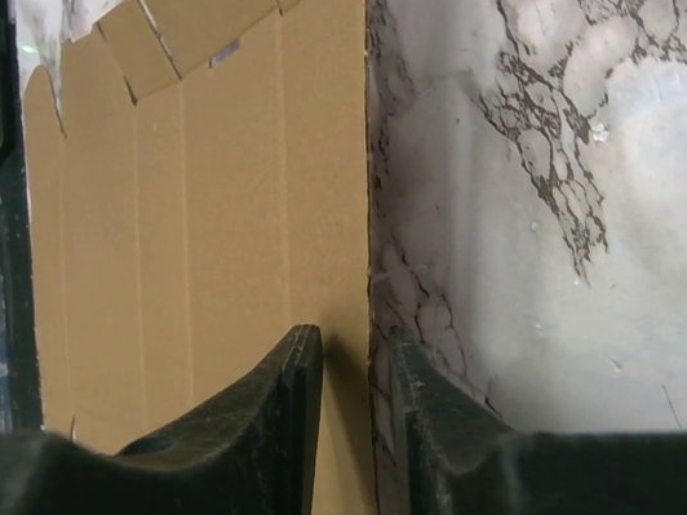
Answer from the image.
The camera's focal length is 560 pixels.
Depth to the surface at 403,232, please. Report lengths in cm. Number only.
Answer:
18.7
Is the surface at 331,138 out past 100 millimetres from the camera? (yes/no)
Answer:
yes
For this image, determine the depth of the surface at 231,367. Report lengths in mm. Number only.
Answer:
228
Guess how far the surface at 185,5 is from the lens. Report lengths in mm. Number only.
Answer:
249
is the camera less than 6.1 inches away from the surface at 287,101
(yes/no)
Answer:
no
